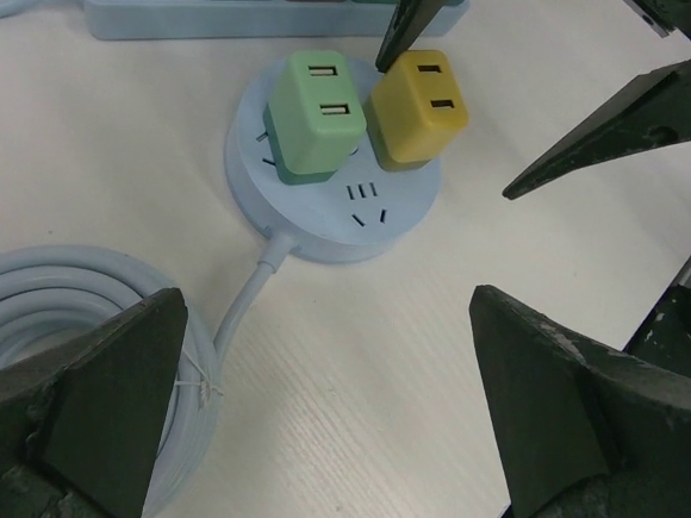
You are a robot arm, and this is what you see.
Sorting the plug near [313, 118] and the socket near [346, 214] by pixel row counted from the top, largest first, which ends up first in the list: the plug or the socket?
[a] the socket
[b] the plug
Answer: a
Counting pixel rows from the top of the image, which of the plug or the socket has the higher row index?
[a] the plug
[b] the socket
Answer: b
